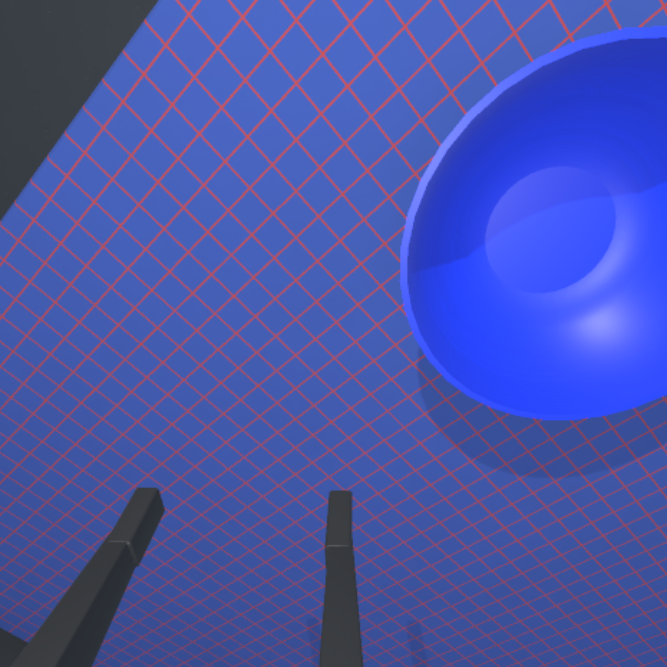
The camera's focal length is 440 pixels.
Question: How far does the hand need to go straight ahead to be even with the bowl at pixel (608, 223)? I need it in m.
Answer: 0.136

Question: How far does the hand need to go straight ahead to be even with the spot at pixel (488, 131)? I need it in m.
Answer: 0.116

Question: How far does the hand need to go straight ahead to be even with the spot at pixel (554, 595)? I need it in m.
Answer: 0.126

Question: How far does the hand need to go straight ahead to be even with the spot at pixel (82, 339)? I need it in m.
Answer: 0.144

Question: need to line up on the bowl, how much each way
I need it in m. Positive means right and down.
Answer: [0.155, -0.046]

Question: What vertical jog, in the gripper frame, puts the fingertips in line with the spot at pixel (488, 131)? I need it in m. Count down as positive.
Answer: -0.088

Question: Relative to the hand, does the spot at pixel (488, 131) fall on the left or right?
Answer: right

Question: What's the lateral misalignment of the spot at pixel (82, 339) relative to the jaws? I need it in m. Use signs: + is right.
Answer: -0.136

